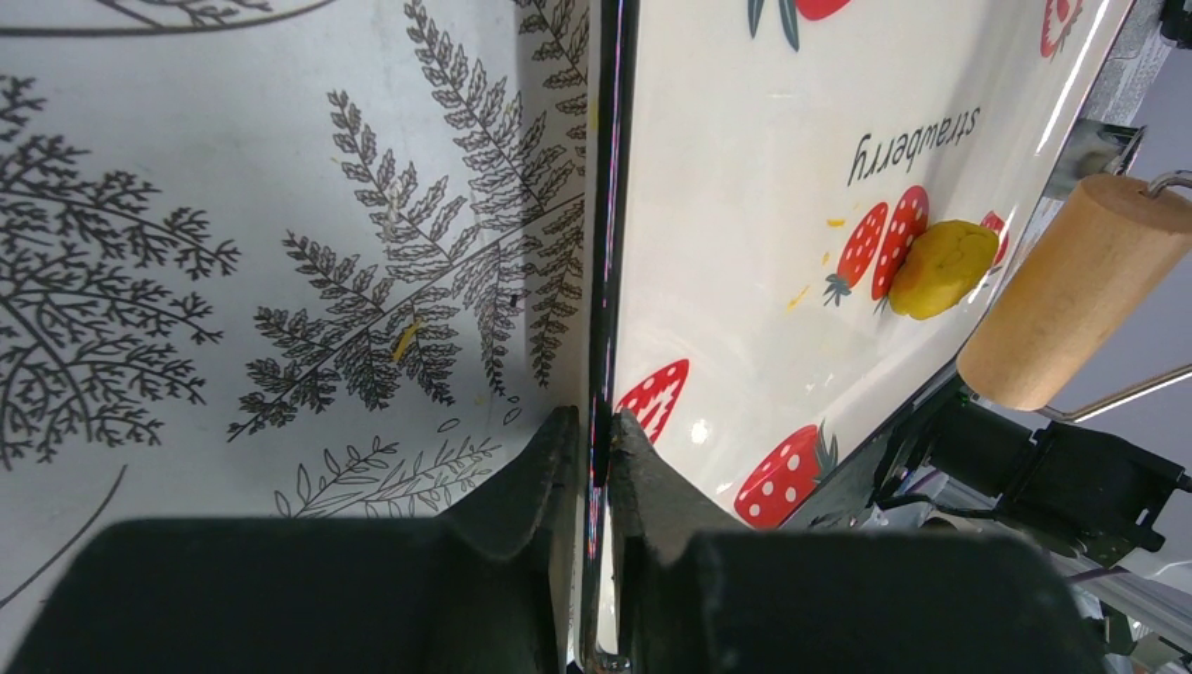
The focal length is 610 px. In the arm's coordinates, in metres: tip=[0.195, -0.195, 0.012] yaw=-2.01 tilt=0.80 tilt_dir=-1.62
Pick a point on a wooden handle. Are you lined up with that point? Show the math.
Wooden handle: pixel (1115, 239)
Where the gripper would land, going straight down: (579, 411)
Offset right in the image ≈ 0.188 m
Offset up in the image ≈ 0.013 m
Image right, in the arm's axes = (cos(yaw), sin(yaw)) = (cos(-2.01), sin(-2.01)) = (-0.425, -0.905)
Image up, in the arm's axes = (-sin(yaw), cos(yaw)) = (0.905, -0.425)
Move = offset right · image right + offset up · image up = 0.188 · (-0.425, -0.905) + 0.013 · (0.905, -0.425) = (-0.068, -0.176) m
Goal = tip + move = (0.195, -0.195) + (-0.068, -0.176) = (0.127, -0.371) m
Length of the move = √((-0.068)² + (-0.176)²) = 0.189 m
Lined up (within 0.02 m)? 0.189 ≥ 0.02, so no
